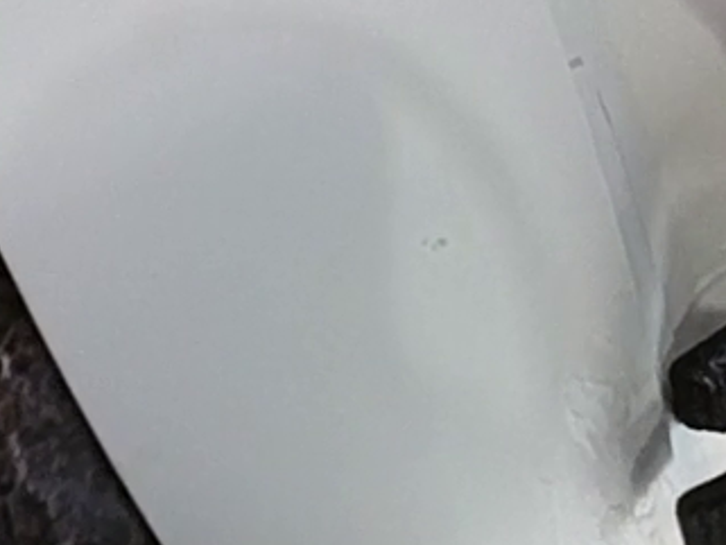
The spot at <385, 500> sits 9.8 cm from the camera.
From the camera, the spot at <645, 188> is more distant than the spot at <197, 412> by 4.9 cm.
Taking depth into account, the spot at <385, 500> and the spot at <645, 188> are 7.5 cm apart.
Measured from the camera, the spot at <559, 148> is 12.1 cm away.
The spot at <546, 23> is at a depth of 12.3 cm.
